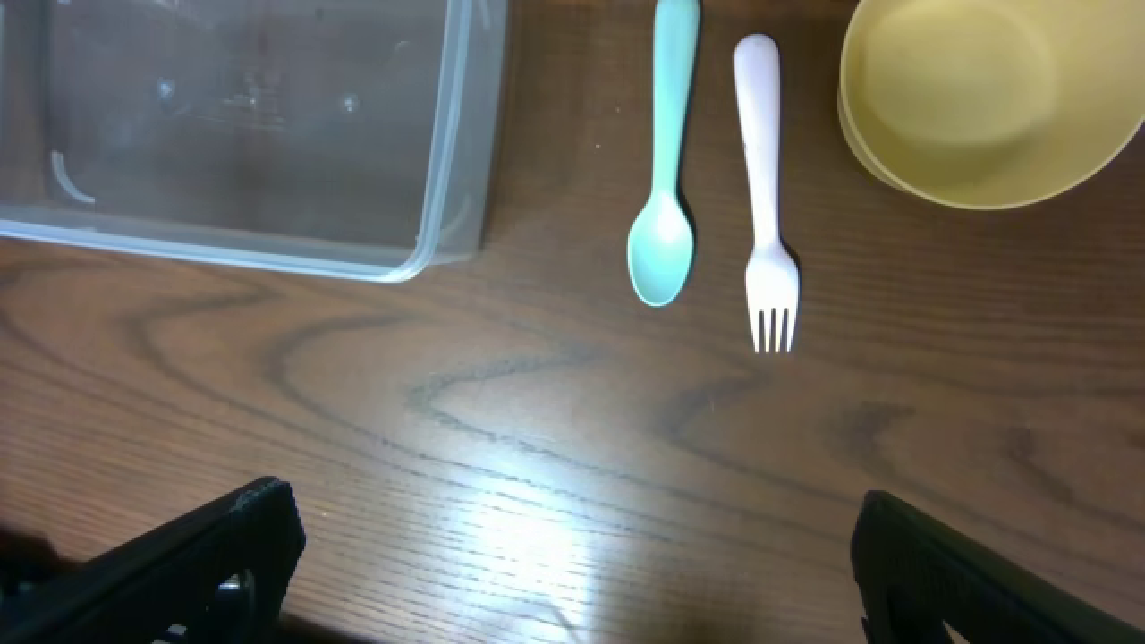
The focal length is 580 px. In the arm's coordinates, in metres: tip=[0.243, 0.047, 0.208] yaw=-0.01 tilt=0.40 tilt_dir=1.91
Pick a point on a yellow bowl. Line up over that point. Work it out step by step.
Yellow bowl: at (992, 86)
Where the gripper would land: (629, 365)
Gap right in the picture ≈ 0.172 m
Gap up in the picture ≈ 0.139 m
Picture right, in the arm's axes = (cos(yaw), sin(yaw)) = (cos(-0.01), sin(-0.01)) = (1.000, -0.010)
Picture up, in the arm's axes = (-sin(yaw), cos(yaw)) = (0.010, 1.000)
Move = gap right × picture right + gap up × picture up = 0.172 × (1.000, -0.010) + 0.139 × (0.010, 1.000) = (0.173, 0.137) m
Goal = tip + move = (0.243, 0.047) + (0.173, 0.137) = (0.416, 0.184) m
Length of the move = √(0.173² + 0.137²) = 0.221 m
Lined up to begin with (within 0.02 m)? 0.221 ≥ 0.02, so no
